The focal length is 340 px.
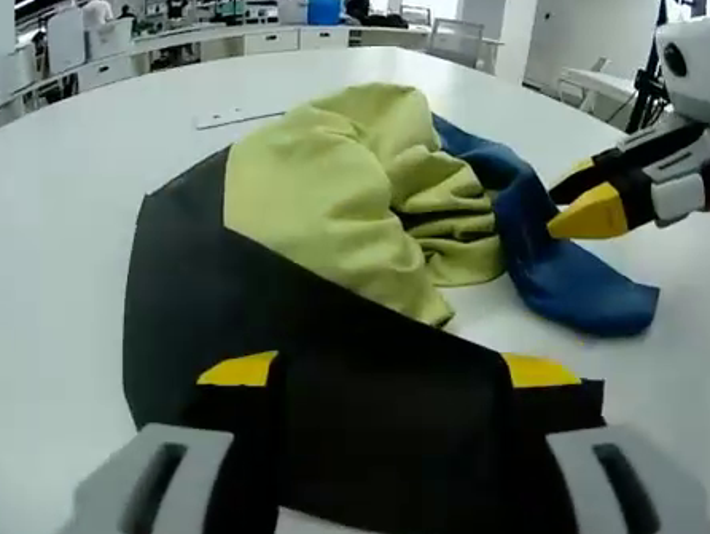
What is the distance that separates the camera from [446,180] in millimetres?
193

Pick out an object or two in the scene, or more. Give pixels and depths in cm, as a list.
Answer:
- black template [182,305]: 15.5 cm

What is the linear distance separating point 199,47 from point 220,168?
15.604ft

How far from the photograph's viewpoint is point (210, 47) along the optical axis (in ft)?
10.42

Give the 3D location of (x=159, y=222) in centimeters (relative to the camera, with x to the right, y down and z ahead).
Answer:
(-13.5, -2.6, 20.2)

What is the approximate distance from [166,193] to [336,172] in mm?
143

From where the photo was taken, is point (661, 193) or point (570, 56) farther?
point (570, 56)

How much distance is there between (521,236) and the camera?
179 millimetres

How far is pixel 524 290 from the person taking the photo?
0.18 meters

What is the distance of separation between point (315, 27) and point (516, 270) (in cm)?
241.9

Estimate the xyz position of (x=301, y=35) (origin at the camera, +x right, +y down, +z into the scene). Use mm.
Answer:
(-407, -1559, 1893)

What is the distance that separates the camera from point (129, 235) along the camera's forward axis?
8.17 inches

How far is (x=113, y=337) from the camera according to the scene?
0.479 ft

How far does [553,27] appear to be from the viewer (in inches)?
131.08

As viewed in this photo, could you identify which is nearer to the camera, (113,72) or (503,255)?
(503,255)

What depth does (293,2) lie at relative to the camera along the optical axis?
2.10 metres

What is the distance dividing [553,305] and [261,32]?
2.32 meters

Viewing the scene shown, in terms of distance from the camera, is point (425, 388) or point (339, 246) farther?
point (339, 246)
